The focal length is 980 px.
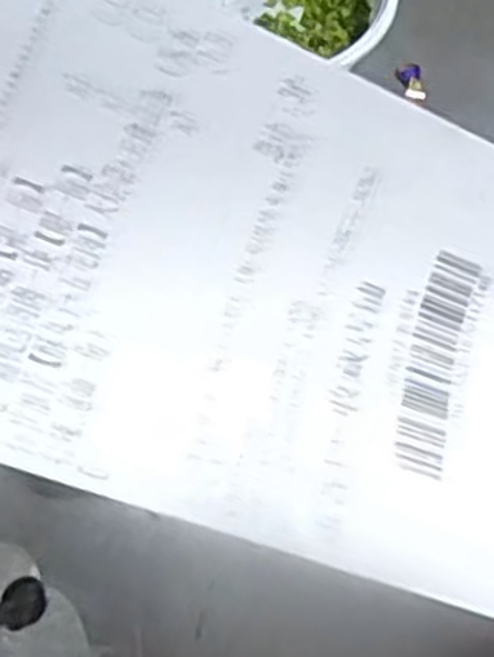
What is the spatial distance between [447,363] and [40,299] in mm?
71

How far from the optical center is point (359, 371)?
16.6 centimetres

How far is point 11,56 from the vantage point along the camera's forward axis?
140 mm

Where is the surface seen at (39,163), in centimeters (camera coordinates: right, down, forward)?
(-3.2, -2.5, 14.7)

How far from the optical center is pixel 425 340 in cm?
17.2

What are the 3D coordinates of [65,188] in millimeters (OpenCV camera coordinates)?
(-28, -21, 149)

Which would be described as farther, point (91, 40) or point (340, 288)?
point (340, 288)

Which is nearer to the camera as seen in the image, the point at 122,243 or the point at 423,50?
the point at 122,243

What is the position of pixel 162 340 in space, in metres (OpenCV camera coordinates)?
(-0.013, 0.002, 0.155)

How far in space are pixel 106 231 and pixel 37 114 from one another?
2.1 centimetres

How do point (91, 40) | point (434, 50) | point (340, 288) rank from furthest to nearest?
1. point (434, 50)
2. point (340, 288)
3. point (91, 40)

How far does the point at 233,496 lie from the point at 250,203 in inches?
1.78

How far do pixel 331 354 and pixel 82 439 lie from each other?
44 millimetres

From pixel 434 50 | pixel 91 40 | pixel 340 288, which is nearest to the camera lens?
pixel 91 40

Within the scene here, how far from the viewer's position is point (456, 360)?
173mm

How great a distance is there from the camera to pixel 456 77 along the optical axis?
68.6cm

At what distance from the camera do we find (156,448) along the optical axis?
149mm

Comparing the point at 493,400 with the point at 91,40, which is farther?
the point at 493,400

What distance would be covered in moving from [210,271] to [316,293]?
0.02 m

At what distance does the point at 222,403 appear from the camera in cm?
15.5

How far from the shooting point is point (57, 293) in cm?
15.0

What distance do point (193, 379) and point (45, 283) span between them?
0.089 ft

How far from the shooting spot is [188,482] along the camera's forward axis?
0.15 metres
